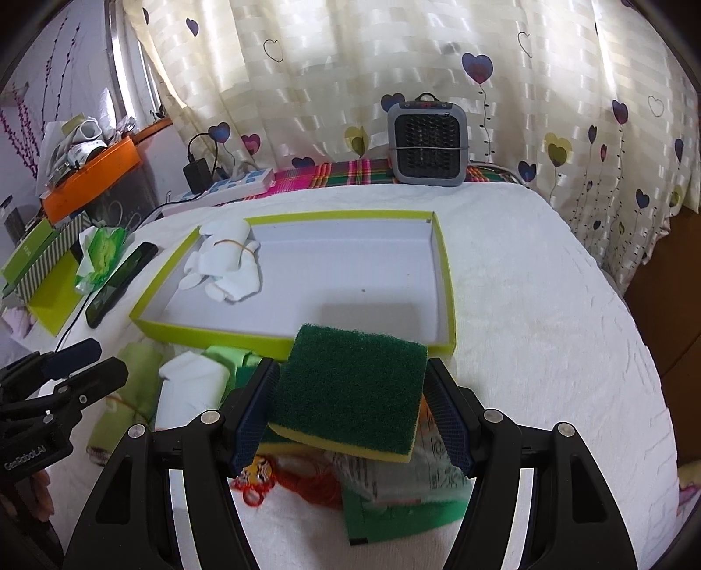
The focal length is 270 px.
Between the spot at [410, 157] and the spot at [346, 288], the one that comes first in depth is the spot at [346, 288].
The spot at [494, 159] sits 17.8 in from the camera.
From the viewpoint, the spot at [172, 234] is farther than the spot at [296, 507] by approximately 10.6 in.
The range from the camera to the spot at [274, 371] is 4.1 in.
The spot at [419, 481] sits 3.7 in from the camera.
The distance from the spot at [410, 157] to the spot at [346, 288] is 9.9 in.
